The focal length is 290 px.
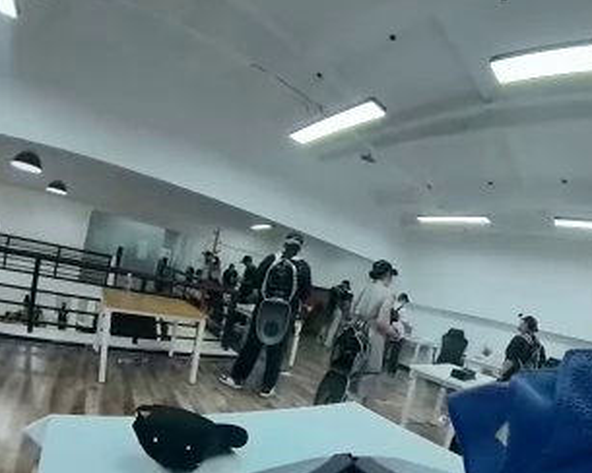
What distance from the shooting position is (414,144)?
3.89m

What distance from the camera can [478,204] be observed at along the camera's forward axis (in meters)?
4.43

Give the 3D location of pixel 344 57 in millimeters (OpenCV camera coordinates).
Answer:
(441, -1928, 3023)

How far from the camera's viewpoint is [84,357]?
273.3 cm

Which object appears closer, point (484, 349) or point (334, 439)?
point (334, 439)

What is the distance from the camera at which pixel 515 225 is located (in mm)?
4404

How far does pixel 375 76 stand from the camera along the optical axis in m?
3.12

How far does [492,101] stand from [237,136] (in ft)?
10.45

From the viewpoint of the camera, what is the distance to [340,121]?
2.72m

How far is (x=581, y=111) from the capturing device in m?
1.97

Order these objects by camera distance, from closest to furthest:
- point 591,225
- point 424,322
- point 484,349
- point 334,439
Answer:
point 334,439
point 591,225
point 484,349
point 424,322

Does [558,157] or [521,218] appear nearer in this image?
[558,157]

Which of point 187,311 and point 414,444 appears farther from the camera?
point 187,311

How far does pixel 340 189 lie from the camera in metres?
5.38

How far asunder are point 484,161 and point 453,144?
513 mm

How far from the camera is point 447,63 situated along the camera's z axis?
2.56 metres

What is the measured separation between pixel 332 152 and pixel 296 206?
40.51 inches

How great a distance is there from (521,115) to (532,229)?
284.9 cm

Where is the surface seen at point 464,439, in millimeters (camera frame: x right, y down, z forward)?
(99, 118, 126)

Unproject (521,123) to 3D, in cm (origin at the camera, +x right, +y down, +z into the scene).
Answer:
(215.8, -128.5, 245.7)

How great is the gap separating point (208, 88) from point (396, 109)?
241.0 cm

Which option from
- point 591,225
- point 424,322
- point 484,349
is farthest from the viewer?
point 424,322

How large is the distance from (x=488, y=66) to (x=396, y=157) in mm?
2096
